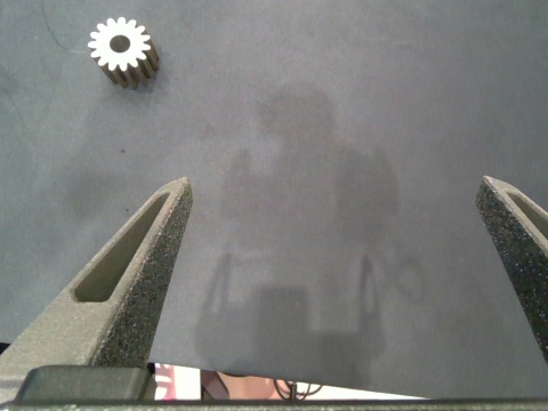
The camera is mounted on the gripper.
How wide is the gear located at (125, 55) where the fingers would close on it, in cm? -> Roughly 4.0 cm
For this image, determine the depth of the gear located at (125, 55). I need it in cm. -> Roughly 26.0 cm
